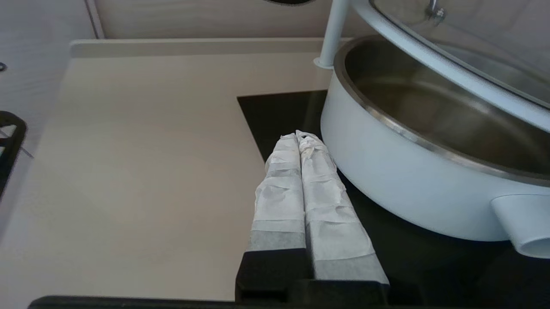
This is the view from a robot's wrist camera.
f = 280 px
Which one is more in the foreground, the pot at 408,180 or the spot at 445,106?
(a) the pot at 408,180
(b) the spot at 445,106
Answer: (a) the pot at 408,180
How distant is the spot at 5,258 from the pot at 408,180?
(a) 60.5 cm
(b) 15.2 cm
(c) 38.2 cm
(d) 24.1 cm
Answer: (c) 38.2 cm
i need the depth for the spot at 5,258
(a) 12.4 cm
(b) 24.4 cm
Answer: (b) 24.4 cm
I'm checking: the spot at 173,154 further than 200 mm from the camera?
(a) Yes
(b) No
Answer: (a) Yes
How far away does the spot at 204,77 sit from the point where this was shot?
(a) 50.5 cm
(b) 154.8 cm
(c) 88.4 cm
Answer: (a) 50.5 cm
